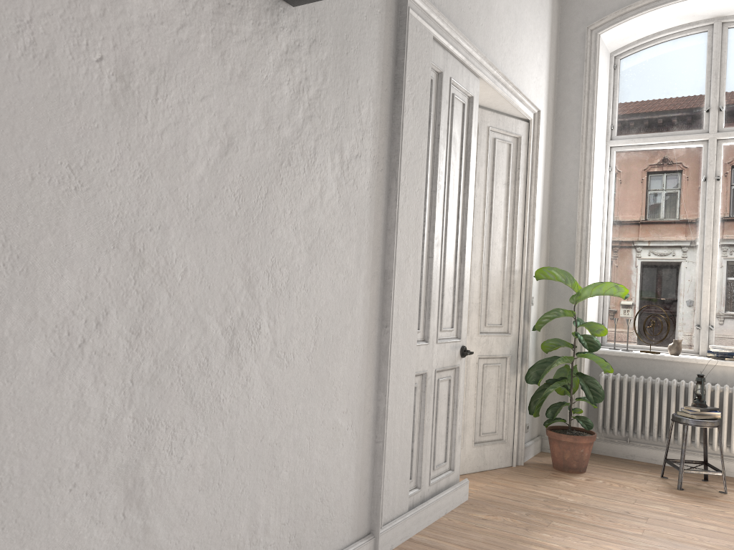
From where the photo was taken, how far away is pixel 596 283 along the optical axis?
16.6ft

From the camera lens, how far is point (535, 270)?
5.47m

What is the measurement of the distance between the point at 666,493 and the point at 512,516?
1.44 metres

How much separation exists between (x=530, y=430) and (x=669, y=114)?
3126 mm

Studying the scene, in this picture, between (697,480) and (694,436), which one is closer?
(697,480)

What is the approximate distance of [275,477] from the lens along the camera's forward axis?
2.52m

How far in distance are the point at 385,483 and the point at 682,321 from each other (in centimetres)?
364

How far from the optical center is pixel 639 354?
18.2ft

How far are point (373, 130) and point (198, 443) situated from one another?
66.3 inches

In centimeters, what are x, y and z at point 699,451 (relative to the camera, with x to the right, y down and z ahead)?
(279, 143, 532)

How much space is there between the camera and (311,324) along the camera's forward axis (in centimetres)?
269

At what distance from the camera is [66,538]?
1750 millimetres

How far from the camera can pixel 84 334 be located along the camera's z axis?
178 centimetres

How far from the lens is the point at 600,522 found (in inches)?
155

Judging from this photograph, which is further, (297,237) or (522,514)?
(522,514)

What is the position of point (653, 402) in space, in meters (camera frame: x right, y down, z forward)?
(2.49, 1.06, 5.52)

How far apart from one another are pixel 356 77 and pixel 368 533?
86.9 inches

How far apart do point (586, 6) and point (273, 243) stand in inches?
182

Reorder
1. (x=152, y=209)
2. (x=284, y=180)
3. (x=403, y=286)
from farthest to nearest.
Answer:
(x=403, y=286) > (x=284, y=180) > (x=152, y=209)

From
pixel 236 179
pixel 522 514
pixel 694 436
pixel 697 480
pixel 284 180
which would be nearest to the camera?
pixel 236 179

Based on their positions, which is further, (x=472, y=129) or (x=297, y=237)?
(x=472, y=129)

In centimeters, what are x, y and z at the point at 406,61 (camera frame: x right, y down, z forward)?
(21, -114, 330)

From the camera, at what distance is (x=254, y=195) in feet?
7.74
